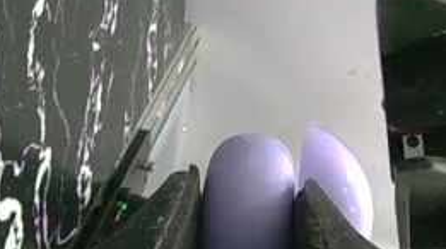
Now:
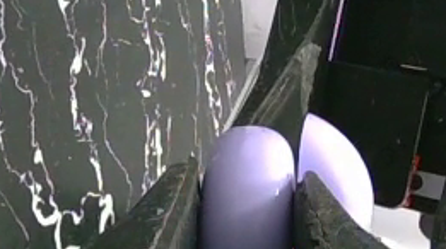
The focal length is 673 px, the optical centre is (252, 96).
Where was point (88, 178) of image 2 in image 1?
[32, 128]
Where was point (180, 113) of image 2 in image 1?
[121, 70]
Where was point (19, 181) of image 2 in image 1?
out of view
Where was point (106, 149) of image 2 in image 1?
[53, 100]
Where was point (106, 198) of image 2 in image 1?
[46, 151]
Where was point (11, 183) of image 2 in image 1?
out of view
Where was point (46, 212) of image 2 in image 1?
out of view
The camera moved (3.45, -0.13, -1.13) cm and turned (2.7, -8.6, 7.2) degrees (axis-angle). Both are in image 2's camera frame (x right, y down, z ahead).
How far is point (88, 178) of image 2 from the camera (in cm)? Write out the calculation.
In image 1: (32, 128)
Lens distortion: small
Corrected for the turn = (32, 128) rotated by (-2.7, 8.6, -7.2) degrees = (146, 178)
Disparity in x = 146 − 88 = 58 px
Pixels from centre = 146 − 252 = -106 px
Depth = (focal length × move right − pixels from centre × move ahead) / disparity = (673 × 3.45 − (-106) × (-1.13)) / 58 = (2321.85 − 119.78) / 58 = 2202.07 / 58 = 38.0 cm
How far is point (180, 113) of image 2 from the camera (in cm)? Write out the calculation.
In image 1: (121, 70)
Lens distortion: small
Corrected for the turn = (121, 70) rotated by (-2.7, 8.6, -7.2) degrees = (223, 112)
Disparity in x = 223 − 180 = 43 px
Pixels from centre = 223 − 252 = -29 px
Depth = (focal length × move right − pixels from centre × move ahead) / disparity = (673 × 3.45 − (-29) × (-1.13)) / 43 = (2321.85 − 32.77) / 43 = 2289.08 / 43 = 53.2 cm
